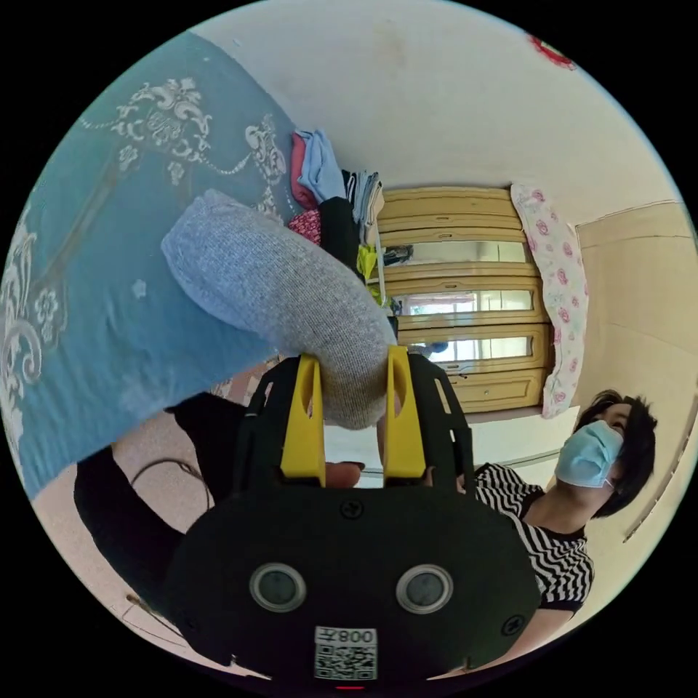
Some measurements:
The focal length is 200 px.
[request] farther from camera: the point at x=504, y=352 than the point at x=491, y=237?
[reply] Yep
[request] Quick one: depth of the point at x=504, y=344?
[reply] Around 1.49 m
[request] what is distance of the point at x=441, y=261 to the camera
[reply] Around 1.42 m
[request] Need depth of the point at x=391, y=472 from the camera.
[reply] Around 0.06 m
